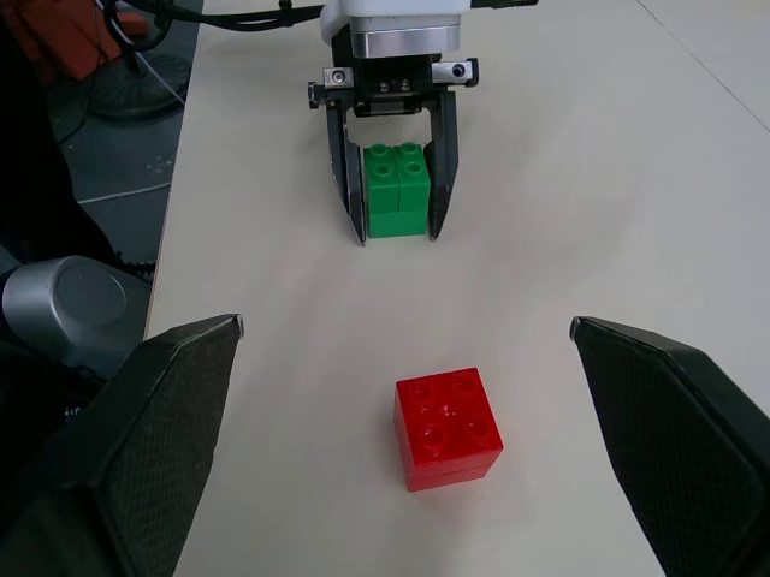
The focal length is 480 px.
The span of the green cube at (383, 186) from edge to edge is 15 mm.
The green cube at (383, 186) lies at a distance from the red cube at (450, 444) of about 125 mm.
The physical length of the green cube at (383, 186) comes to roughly 35 mm.
